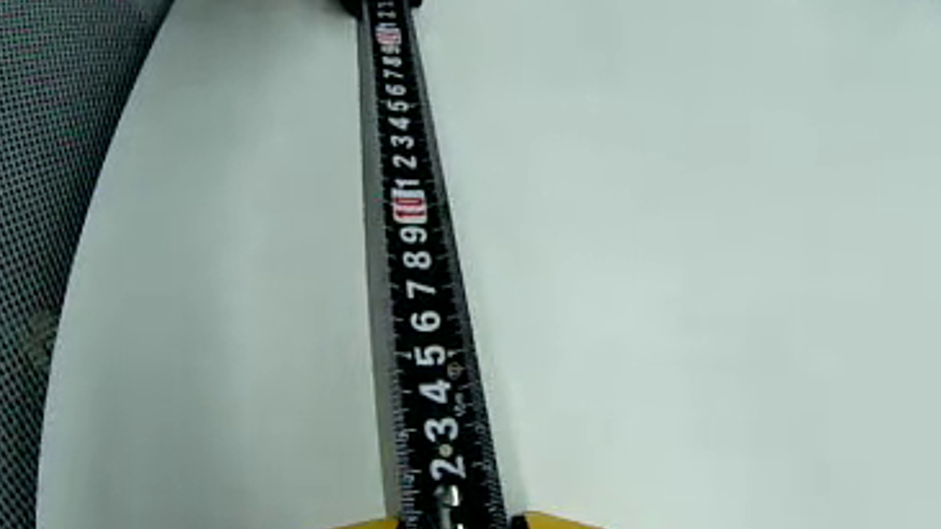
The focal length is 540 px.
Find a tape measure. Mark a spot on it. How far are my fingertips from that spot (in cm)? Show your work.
Where the fingertips would meet: at (477, 496), depth ≈ 12.5 cm
Tape measure: at (451, 507), depth ≈ 11.5 cm
Ahead = object depth - fingertip depth = 11.5 - 12.5 = -1.0 cm
Right of the fingertips ≈ -0.6 cm
Down from the fingertips ≈ -0.2 cm
Distance = √(ahead² + right² + down²) = √((-1.0)² + (-0.6)² + (-0.2)²) = 1.2 cm
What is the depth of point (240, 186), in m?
0.190
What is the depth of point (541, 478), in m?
0.133
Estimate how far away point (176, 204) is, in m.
0.187
